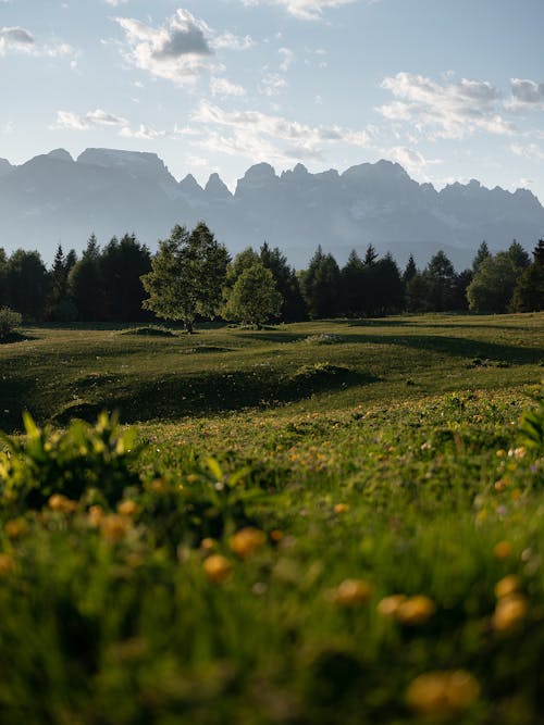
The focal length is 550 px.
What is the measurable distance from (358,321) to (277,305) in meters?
11.6

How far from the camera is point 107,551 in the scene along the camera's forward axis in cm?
286

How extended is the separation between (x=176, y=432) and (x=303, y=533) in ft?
43.5

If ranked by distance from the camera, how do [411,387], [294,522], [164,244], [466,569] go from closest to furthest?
[466,569]
[294,522]
[411,387]
[164,244]

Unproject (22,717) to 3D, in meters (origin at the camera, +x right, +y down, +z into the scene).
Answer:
(-1.01, 1.43, 2.20)

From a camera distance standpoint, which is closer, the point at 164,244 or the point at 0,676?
the point at 0,676

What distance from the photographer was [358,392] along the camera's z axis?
91.0ft

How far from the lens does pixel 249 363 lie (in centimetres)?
3544

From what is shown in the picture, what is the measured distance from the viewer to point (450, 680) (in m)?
1.99

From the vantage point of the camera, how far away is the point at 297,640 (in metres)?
2.35

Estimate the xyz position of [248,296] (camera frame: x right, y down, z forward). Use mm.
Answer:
(-2947, -8363, 68812)

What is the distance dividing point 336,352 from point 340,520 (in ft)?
114

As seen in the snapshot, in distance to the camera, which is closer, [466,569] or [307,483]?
[466,569]

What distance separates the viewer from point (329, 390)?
1135 inches

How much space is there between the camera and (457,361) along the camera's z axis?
34812 millimetres

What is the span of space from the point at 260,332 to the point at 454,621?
58491mm

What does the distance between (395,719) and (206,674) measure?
0.73 m

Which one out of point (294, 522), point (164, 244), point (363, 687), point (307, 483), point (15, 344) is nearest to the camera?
point (363, 687)

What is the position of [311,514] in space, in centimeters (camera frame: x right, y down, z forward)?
(33, 126, 452)

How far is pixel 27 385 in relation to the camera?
101ft

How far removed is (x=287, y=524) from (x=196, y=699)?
259cm

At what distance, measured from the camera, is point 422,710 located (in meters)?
1.80

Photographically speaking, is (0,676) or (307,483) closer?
(0,676)
